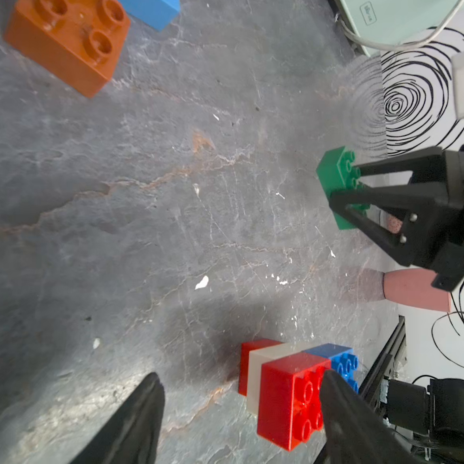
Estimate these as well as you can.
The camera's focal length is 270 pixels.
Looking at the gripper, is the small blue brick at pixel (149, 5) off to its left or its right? Left.
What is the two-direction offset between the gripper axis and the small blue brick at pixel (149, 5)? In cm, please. You'd move 4.5 centimetres to the left and 12.2 centimetres up.
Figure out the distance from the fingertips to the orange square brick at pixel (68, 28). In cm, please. That's about 13.3 centimetres.
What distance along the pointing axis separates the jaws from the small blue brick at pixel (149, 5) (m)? The small blue brick at pixel (149, 5): 0.102 metres.
